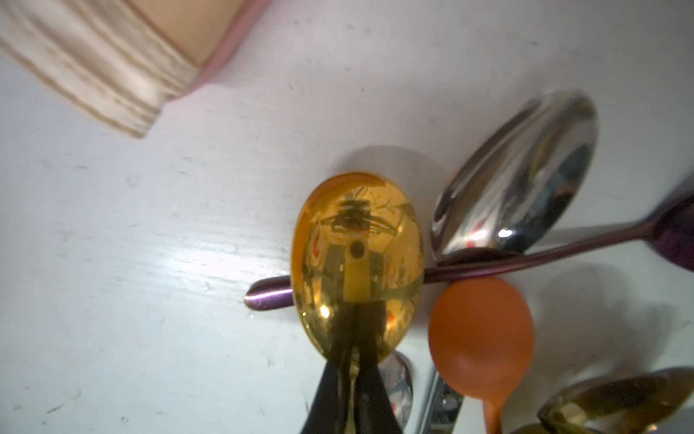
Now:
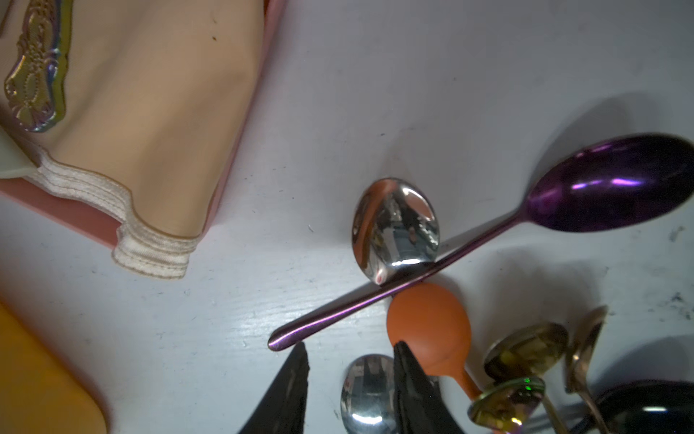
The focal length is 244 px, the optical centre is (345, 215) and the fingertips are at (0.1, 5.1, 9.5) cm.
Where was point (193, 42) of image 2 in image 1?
out of view
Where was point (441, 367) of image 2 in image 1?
[486, 392]
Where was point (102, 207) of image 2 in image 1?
out of view
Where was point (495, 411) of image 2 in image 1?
out of view
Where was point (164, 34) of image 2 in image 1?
out of view
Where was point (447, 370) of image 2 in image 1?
[492, 396]
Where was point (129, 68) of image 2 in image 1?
out of view
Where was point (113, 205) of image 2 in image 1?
out of view
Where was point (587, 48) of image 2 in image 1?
out of view
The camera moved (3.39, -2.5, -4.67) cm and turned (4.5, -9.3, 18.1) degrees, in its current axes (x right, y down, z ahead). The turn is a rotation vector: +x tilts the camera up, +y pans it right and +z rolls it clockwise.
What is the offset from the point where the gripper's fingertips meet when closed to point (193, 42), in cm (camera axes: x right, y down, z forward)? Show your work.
Match in image 1: out of view, so can't triangulate
Depth by eye ≈ 9.5 cm
Right of the camera ≈ -5.9 cm
Down from the camera ≈ -6.3 cm
From the fingertips = (right, down, depth) - fingertips = (-5.9, -6.3, 9.5) - (0.1, 5.1, 9.5) = (-6.0, -11.4, 0.0) cm
Between the fingers? no
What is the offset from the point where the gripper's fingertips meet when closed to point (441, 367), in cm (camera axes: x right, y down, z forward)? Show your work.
Match in image 1: (486, 392)
Lens distortion: small
With the camera's turn undone = (486, 392) rotated by (-4.5, 9.3, -18.1) degrees = (621, 380)
Disparity in x = 621 - 441 = 180 px
Pixels from centre = 621 - 345 = 276 px
Depth = (focal length × move right - pixels from centre × move ahead) / disparity = (244 × 3.39 - 276 × (-4.67)) / 180 = (827.16 - (-1288.92)) / 180 = 2116.08 / 180 = 11.8 cm
Right of the camera ≈ 4.7 cm
Down from the camera ≈ 6.9 cm
From the fingertips = (right, down, depth) - fingertips = (4.7, 6.9, 11.8) - (0.1, 5.1, 9.5) = (4.6, 1.8, 2.3) cm
Between the fingers? no
